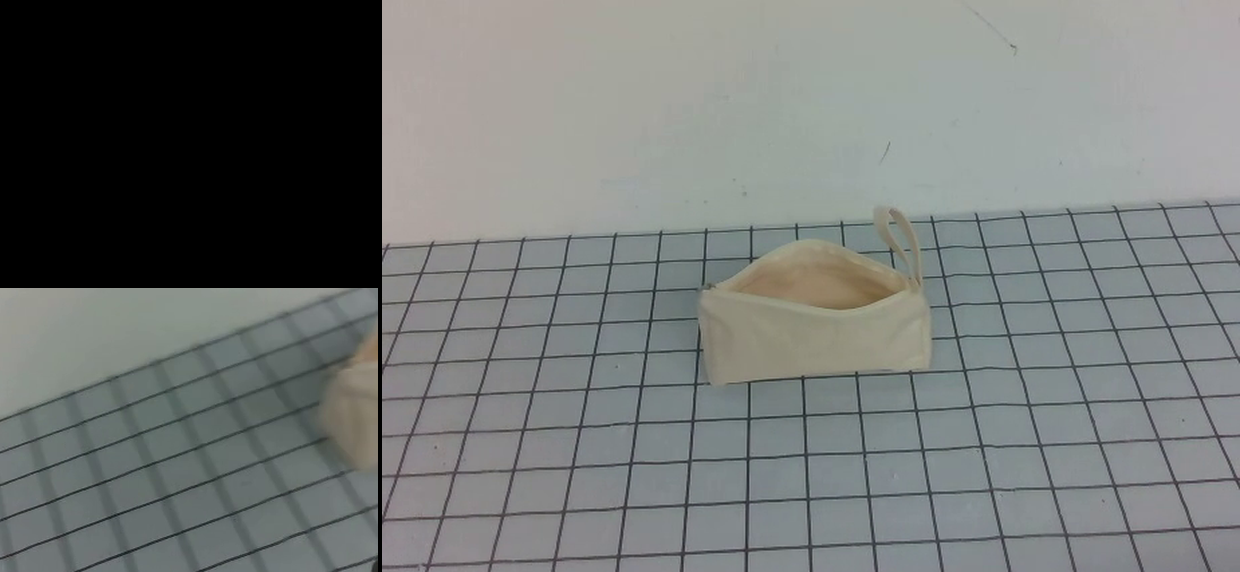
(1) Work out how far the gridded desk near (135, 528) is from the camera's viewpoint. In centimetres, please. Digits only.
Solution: 59.3
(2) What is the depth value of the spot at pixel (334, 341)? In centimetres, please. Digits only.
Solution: 69.6
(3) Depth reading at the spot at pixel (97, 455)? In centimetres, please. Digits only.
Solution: 65.2
